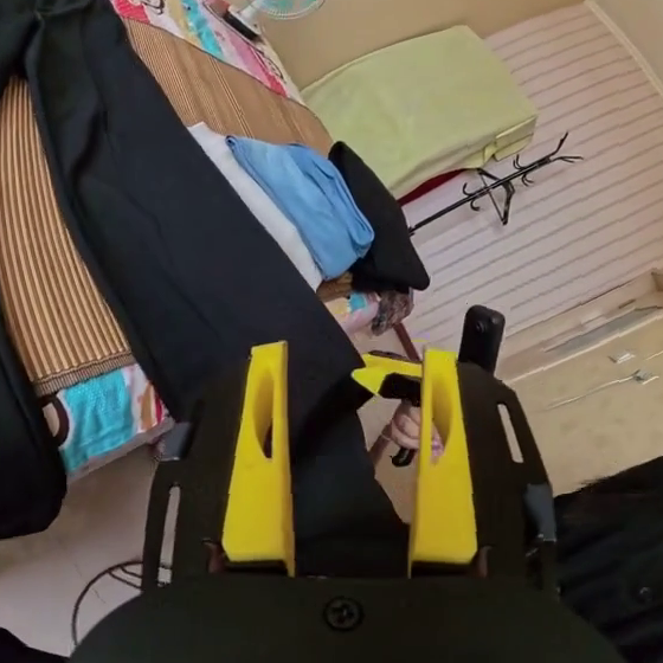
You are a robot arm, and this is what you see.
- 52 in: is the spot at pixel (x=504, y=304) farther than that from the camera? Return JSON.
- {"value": true}
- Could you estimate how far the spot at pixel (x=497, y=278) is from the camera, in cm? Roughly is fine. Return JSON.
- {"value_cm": 259}
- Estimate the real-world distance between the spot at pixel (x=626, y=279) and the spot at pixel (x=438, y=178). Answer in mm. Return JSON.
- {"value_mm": 1871}
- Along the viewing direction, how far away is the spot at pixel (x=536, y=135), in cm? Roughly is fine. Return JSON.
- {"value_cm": 212}
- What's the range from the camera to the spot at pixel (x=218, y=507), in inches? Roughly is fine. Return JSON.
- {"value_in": 3}
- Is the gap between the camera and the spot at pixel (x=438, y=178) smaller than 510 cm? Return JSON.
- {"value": true}
